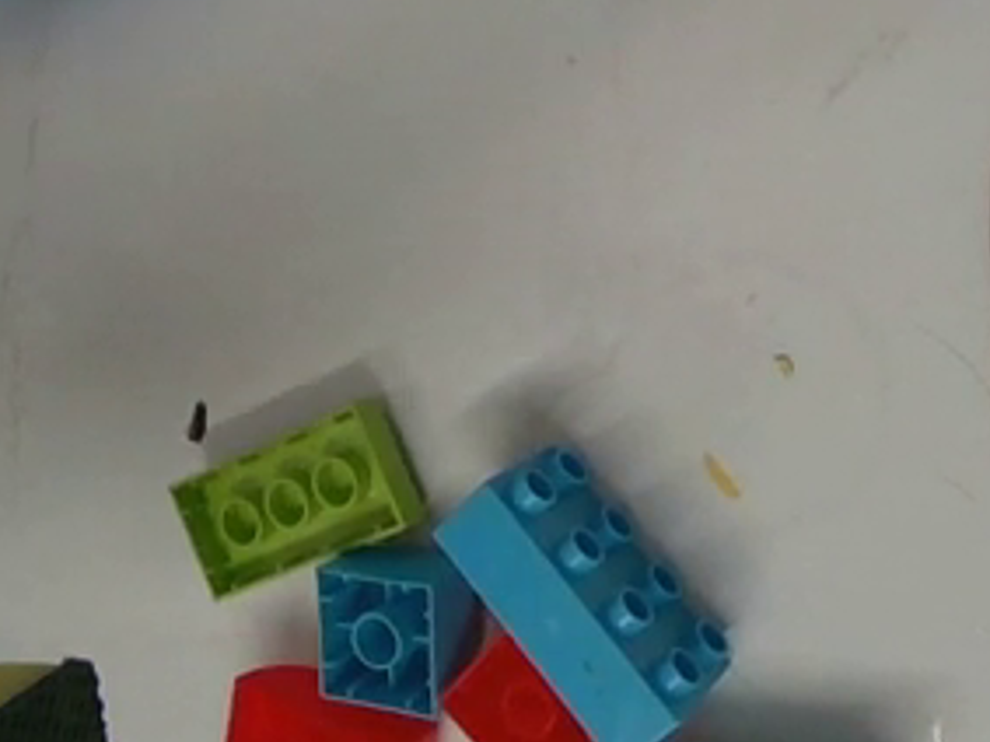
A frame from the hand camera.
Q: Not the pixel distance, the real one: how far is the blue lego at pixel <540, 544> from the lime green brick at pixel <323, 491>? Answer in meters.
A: 0.071 meters
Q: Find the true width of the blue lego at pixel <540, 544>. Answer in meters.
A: 0.034 meters
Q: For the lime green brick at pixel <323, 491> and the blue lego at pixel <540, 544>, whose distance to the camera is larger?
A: The lime green brick
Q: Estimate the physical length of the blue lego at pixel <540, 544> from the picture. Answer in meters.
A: 0.062 meters
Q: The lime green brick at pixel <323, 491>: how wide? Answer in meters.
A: 0.030 meters
